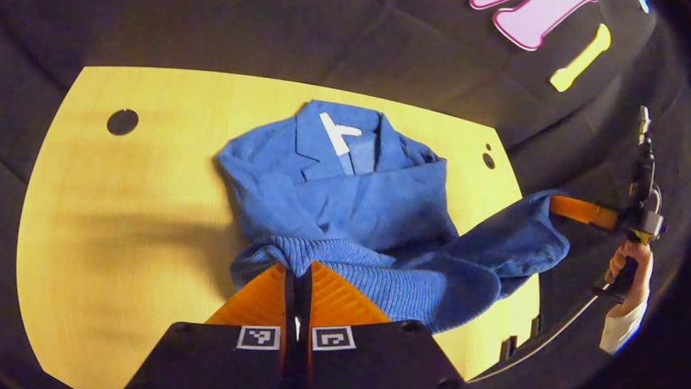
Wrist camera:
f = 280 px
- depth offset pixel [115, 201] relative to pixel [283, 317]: 0.200 metres
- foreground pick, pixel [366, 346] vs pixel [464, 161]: pixel [366, 346]
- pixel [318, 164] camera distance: 0.451 metres
